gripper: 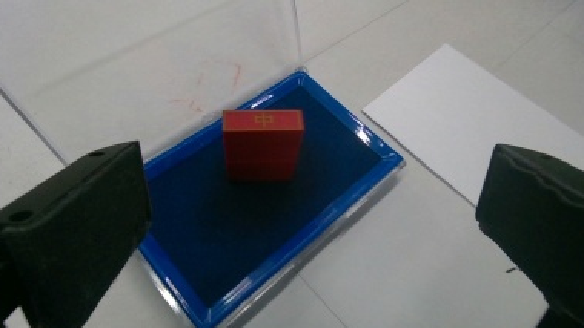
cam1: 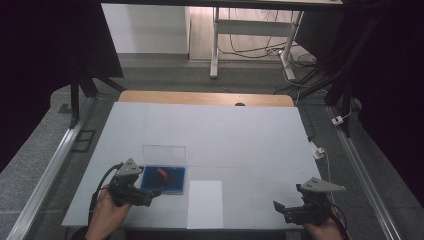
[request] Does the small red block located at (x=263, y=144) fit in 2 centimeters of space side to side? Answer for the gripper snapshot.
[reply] No.
